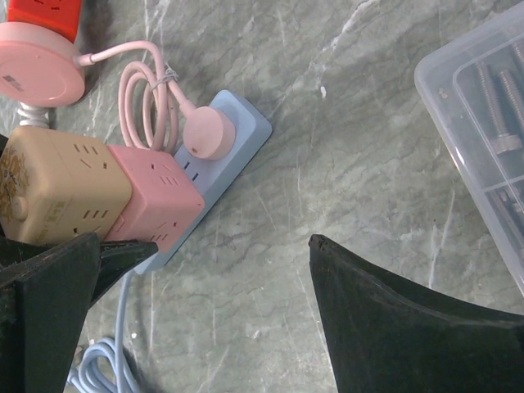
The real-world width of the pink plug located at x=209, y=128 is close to 3.6 centimetres.
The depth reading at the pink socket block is 22.9 centimetres.
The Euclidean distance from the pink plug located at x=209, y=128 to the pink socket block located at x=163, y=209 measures 6.3 centimetres.
